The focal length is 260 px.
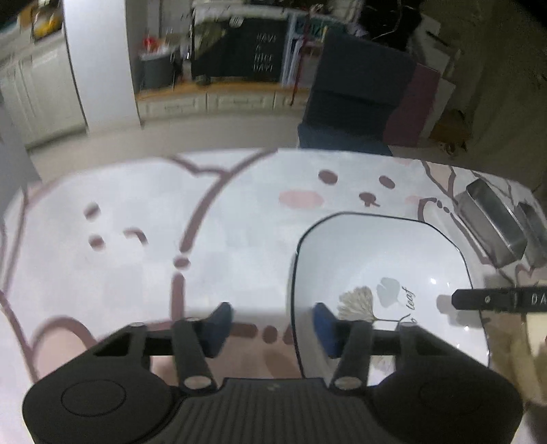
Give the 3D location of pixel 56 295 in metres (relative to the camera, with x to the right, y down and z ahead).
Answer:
(-0.202, 0.043, 0.171)

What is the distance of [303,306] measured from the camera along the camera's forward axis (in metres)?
0.185

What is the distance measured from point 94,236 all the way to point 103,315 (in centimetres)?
8.6

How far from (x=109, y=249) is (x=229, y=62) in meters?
1.752

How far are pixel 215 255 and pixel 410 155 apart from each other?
2.163 m

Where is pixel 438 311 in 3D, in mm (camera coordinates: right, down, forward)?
(170, 63, 218)

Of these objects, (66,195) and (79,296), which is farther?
(66,195)

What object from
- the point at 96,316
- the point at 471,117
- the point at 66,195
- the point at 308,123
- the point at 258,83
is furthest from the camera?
the point at 471,117

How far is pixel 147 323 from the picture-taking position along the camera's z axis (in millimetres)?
178

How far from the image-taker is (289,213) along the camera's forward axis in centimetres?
25.6

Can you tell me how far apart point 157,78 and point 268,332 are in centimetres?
185.1

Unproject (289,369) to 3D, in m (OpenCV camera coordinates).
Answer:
(0.012, 0.090, 0.177)

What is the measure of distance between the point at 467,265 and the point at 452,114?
3178 millimetres

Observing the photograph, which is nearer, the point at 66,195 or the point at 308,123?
the point at 66,195

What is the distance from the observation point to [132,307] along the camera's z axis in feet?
0.600

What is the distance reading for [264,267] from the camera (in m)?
0.220

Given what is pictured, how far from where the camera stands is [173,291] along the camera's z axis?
19.7 centimetres

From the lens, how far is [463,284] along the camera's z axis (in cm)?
21.2

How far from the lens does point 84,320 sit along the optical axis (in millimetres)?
167

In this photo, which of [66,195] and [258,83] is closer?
[66,195]

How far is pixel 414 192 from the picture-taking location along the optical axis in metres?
0.310

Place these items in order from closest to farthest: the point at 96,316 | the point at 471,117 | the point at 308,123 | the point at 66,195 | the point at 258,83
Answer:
1. the point at 96,316
2. the point at 66,195
3. the point at 308,123
4. the point at 258,83
5. the point at 471,117

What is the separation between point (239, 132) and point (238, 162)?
1482mm
